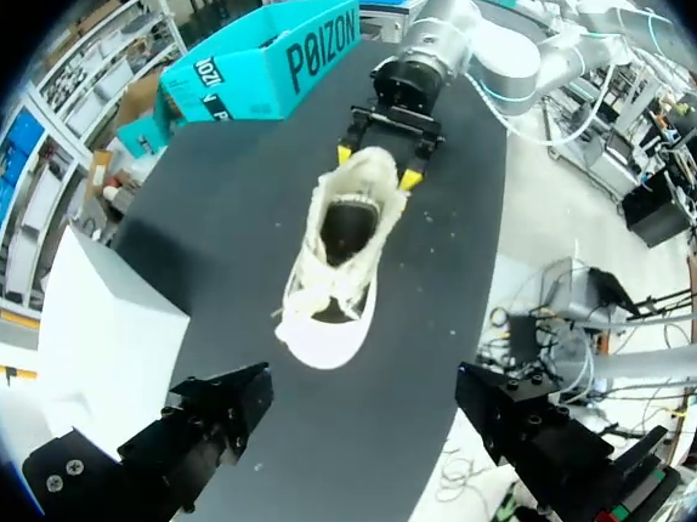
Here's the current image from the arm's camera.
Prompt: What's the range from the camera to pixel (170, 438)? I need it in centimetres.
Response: 4.0

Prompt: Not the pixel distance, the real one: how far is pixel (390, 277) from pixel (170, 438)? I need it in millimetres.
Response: 280

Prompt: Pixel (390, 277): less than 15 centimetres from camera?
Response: Nope.

